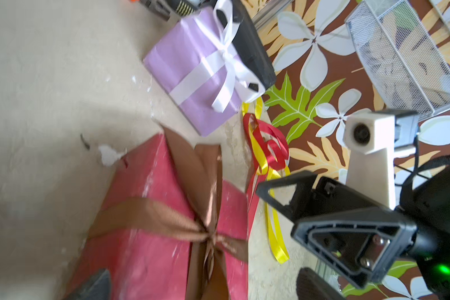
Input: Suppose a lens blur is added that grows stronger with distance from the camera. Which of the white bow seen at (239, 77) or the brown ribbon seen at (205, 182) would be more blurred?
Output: the white bow
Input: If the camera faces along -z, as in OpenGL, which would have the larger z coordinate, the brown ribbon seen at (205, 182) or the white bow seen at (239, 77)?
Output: the brown ribbon
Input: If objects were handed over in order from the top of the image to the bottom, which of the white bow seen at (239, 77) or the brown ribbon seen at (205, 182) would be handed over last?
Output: the brown ribbon
